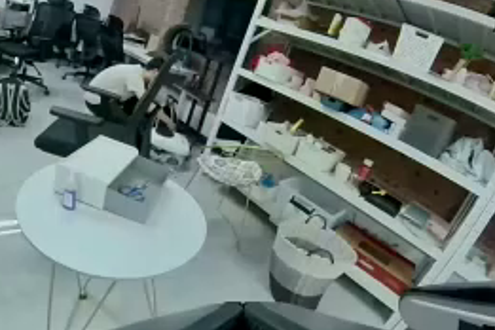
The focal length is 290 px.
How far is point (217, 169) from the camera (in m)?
1.659
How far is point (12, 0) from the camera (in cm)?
295.6
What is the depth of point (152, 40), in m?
3.879
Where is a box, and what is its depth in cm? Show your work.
Location: (336, 86)
Edges: (317, 76), (364, 96)
Span in pixels = sqrt((364 - 317)**2 + (96 - 76)**2) = 51 px
Actual span ~ 32.0 cm
Distance from the camera = focal length * actual span / span in pixels = 290 * 32.0 / 51 = 182.0 cm
